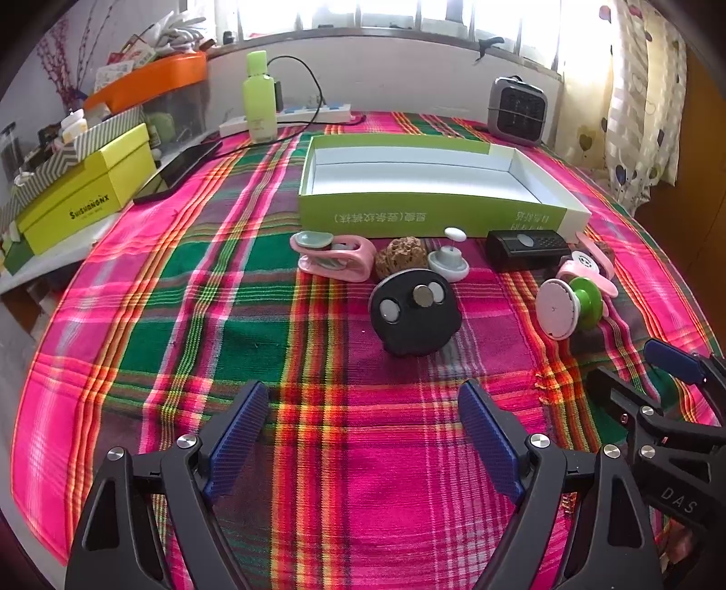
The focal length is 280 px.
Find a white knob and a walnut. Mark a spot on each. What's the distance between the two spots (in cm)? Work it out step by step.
White knob: pixel (448, 263), depth ~ 15.1 cm
Walnut: pixel (400, 259), depth ~ 14.0 cm
Offset across the image ~ 2.9 cm
Depth offset = 15.1 - 14.0 = 1.1 cm
Straight-line distance = sqrt(offset across the image**2 + depth offset**2) = sqrt(2.9**2 + 1.1**2) = 3.1 cm
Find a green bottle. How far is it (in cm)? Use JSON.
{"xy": [260, 98], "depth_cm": 30.2}
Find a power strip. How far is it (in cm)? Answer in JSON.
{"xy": [291, 119], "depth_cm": 40.6}
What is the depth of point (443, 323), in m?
0.127
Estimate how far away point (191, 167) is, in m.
0.281
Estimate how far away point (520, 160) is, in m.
0.257
